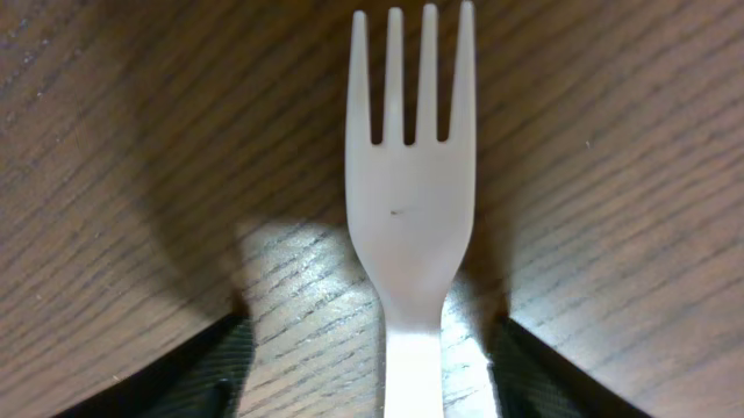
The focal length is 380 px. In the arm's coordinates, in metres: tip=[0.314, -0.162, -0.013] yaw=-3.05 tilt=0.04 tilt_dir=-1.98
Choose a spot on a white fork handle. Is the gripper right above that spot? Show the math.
White fork handle: at (414, 350)
Going straight down, the gripper lands at: (367, 340)
Error right in the picture ≈ 0.010 m
Error up in the picture ≈ 0.003 m
Picture right, in the arm's axes = (cos(yaw), sin(yaw)) = (cos(-3.05), sin(-3.05)) = (-0.996, -0.091)
Picture up, in the arm's axes = (-sin(yaw), cos(yaw)) = (0.091, -0.996)
Move = error right × picture right + error up × picture up = 0.010 × (-0.996, -0.091) + 0.003 × (0.091, -0.996) = (-0.010, -0.004) m
New position = tip + move = (0.314, -0.162) + (-0.010, -0.004) = (0.304, -0.166) m
Length of the move = √((-0.010)² + (-0.004)²) = 0.011 m
Lined up (within 0.02 m)? 0.011 < 0.02, so yes
